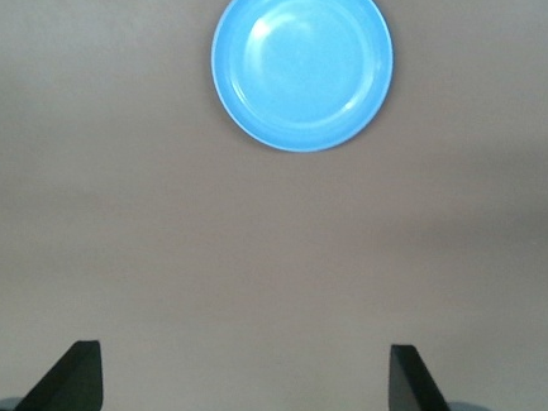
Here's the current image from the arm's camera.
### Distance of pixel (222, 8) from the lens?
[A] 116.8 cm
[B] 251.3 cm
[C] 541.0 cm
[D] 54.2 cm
D

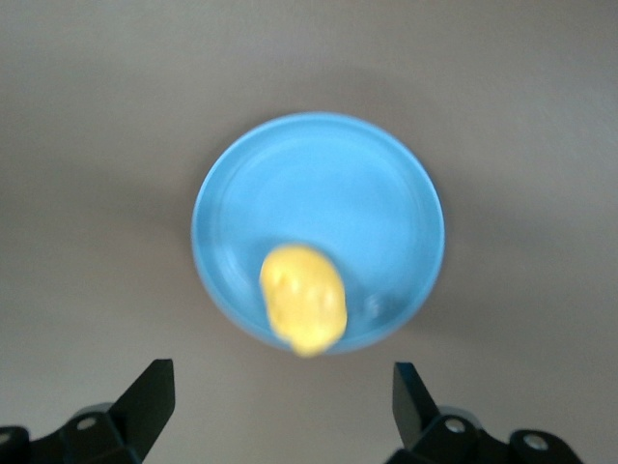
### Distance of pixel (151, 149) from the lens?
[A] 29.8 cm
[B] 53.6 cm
A

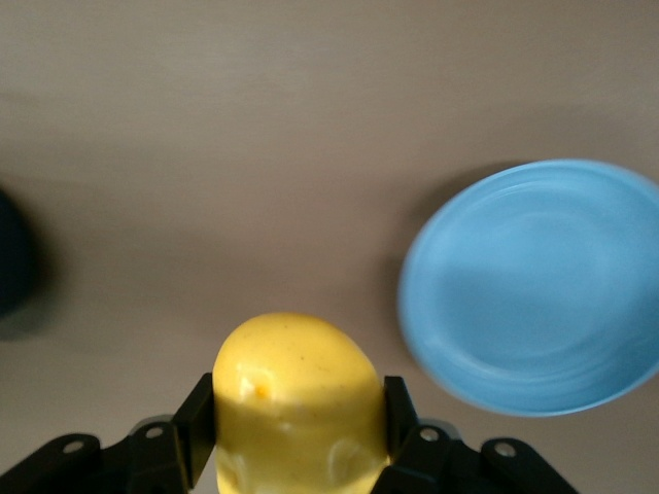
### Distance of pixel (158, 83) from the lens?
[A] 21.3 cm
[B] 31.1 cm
B

